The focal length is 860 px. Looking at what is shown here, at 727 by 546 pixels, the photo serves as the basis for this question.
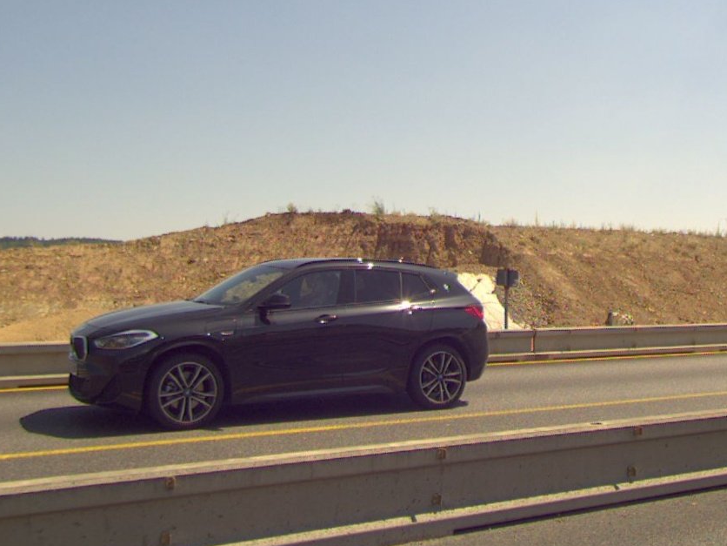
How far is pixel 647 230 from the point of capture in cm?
5663

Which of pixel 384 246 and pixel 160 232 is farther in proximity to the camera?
pixel 160 232

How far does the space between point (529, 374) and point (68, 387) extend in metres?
5.56

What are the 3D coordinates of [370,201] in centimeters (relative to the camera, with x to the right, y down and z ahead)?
(55, -434, 5447)

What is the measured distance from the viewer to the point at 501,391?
30.9ft

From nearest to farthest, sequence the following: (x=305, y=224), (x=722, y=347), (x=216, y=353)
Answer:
(x=216, y=353), (x=722, y=347), (x=305, y=224)

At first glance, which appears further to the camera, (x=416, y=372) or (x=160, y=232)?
(x=160, y=232)

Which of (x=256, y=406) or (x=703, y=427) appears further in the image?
(x=256, y=406)

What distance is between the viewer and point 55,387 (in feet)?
32.3

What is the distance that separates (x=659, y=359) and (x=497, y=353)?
4523 millimetres

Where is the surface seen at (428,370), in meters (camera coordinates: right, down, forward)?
(0.70, 0.99, 9.13)

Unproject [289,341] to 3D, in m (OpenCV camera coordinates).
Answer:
(-0.70, 0.64, 8.42)

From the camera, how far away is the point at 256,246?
5147cm

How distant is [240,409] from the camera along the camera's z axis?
27.5 ft

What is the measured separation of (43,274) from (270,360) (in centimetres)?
4453

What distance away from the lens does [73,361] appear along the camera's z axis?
10734 mm

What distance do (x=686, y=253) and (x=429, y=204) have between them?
1738 centimetres

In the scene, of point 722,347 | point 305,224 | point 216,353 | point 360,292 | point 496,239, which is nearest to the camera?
point 216,353

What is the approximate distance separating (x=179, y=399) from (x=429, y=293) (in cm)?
318

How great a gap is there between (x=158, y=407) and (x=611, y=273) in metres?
44.1

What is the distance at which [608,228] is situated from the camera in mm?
55044

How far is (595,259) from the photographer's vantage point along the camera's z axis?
50.4 metres

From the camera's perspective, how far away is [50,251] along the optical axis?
5139 cm
